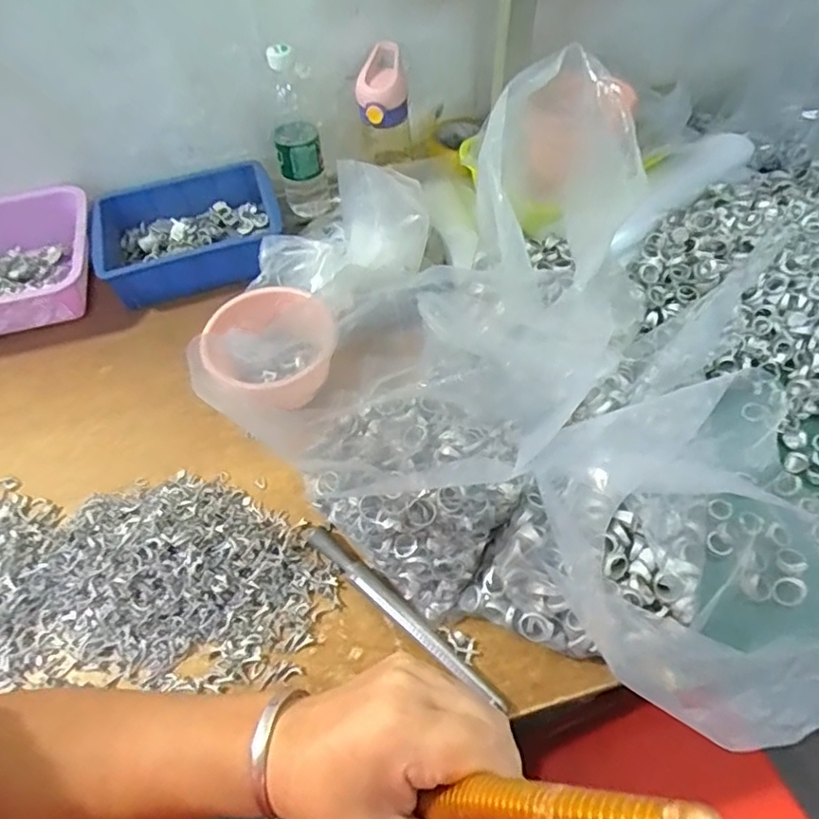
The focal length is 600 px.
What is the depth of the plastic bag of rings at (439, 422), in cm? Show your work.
Edge pixels: (613, 271), (350, 542)
True span: about 38.9 cm
Span in the image = sqrt((613 - 350)^2 + (542 - 271)^2) = 378 px
Distance = focal length * true span / span in the image = 600 * 38.9 / 378 = 61.7 cm
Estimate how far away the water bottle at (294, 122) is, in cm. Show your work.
Edge pixels: (276, 43), (312, 220)
True span: about 25.5 cm
Span in the image = sqrt((312 - 276)^2 + (220 - 43)^2) = 181 px
Distance = focal length * true span / span in the image = 600 * 25.5 / 181 = 84.5 cm
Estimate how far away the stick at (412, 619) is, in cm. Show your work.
Edge pixels: (310, 527), (506, 714)
True span: about 25.9 cm
Span in the image = sqrt((506 - 310)^2 + (714 - 527)^2) = 271 px
Distance = focal length * true span / span in the image = 600 * 25.9 / 271 = 57.3 cm
